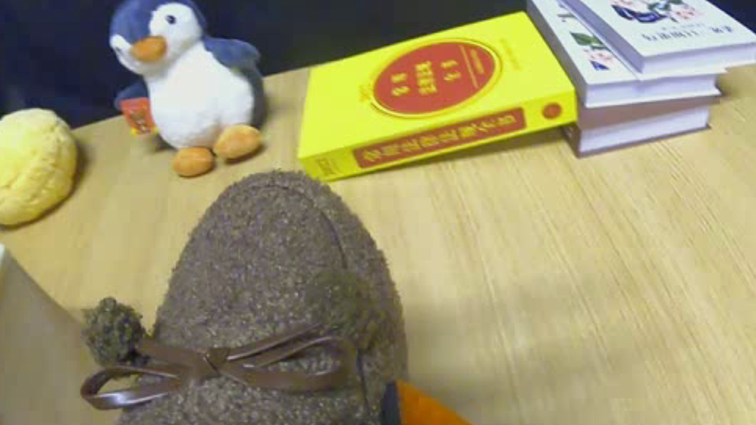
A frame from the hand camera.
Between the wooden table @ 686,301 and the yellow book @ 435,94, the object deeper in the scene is the yellow book.
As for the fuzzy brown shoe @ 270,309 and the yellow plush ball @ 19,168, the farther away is the yellow plush ball.
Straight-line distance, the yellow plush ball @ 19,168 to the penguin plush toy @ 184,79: 0.236 m.
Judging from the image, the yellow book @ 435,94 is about 0.261 m long.
